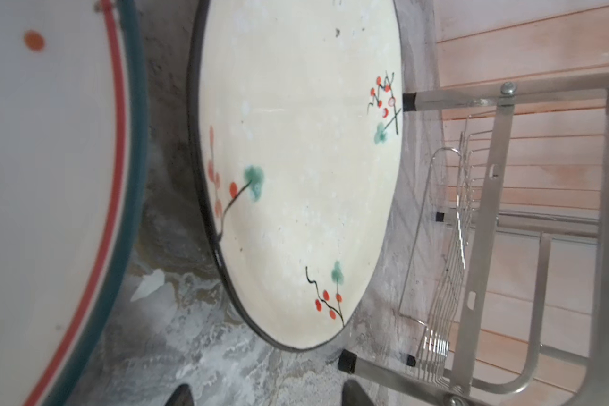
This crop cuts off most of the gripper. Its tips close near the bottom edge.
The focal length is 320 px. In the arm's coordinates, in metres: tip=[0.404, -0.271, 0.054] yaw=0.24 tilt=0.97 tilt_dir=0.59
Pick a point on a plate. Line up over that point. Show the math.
Plate: at (297, 64)
Spot straight below the gripper: (177, 355)
Gap right in the image ≈ 0.059 m
Gap up in the image ≈ 0.104 m
Image right, in the arm's axes = (cos(yaw), sin(yaw)) = (cos(0.24), sin(0.24)) = (0.971, 0.238)
Image up, in the arm's axes = (-sin(yaw), cos(yaw)) = (-0.238, 0.971)
Move = gap right · image right + gap up · image up = 0.059 · (0.971, 0.238) + 0.104 · (-0.238, 0.971) = (0.033, 0.115) m
Target = tip + move = (0.404, -0.271) + (0.033, 0.115) = (0.437, -0.156) m
Length of the move = √(0.033² + 0.115²) = 0.120 m
Lined up before the move (within 0.02 m)? 0.120 ≥ 0.02, so no
